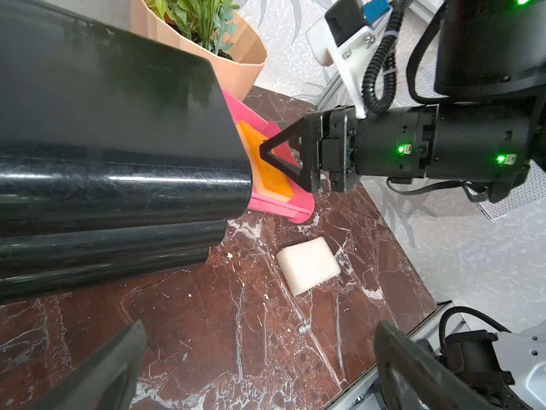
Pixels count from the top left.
> How far ahead of your fingertips is the pale foam block, counting only the way the gripper faces?
9.7 inches
> from the fingertips, is the sponge @ (271, 184) under 20 inches away
Yes or no?
yes
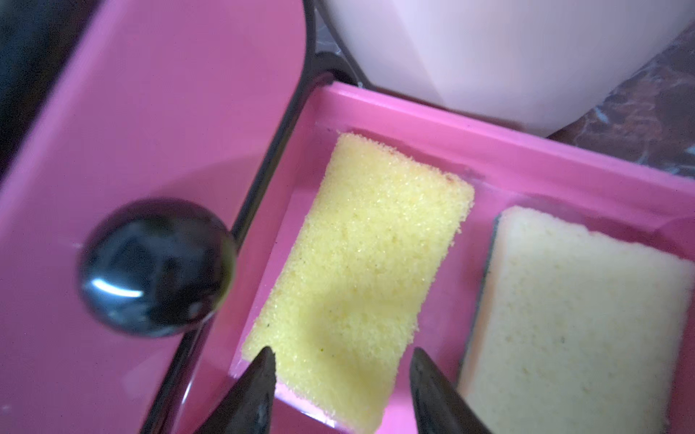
> How far ahead of your fingertips is the pale yellow sponge @ (336, 323), counting only the way the gripper faces?
0.7 inches
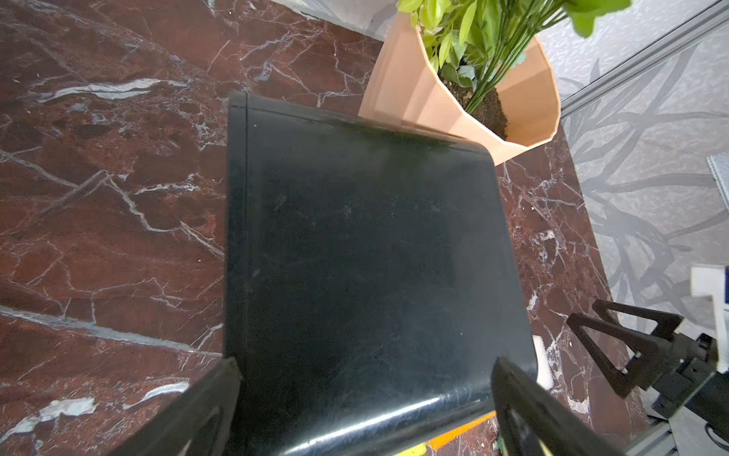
> How far ahead of your fingertips is the flowerpot, counting only the way the gripper faces?
7.7 inches
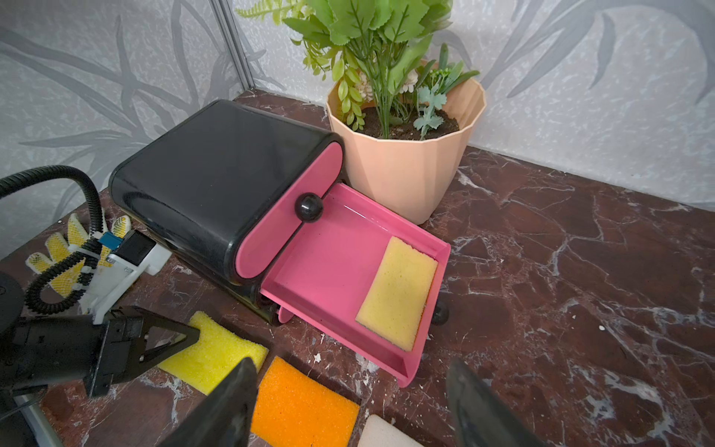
> How far ahead of your fingertips is the orange sponge, counting only the way the gripper faces?
3.8 inches
